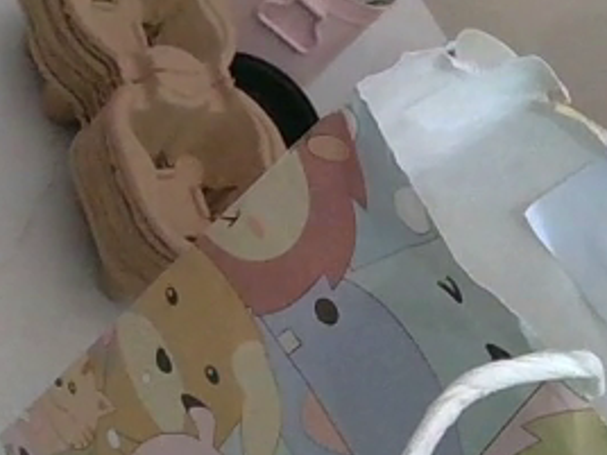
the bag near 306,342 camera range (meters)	0.20
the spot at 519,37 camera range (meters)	0.89
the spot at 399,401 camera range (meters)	0.19
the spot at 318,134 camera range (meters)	0.19
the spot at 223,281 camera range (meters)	0.21
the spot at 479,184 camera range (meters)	0.28
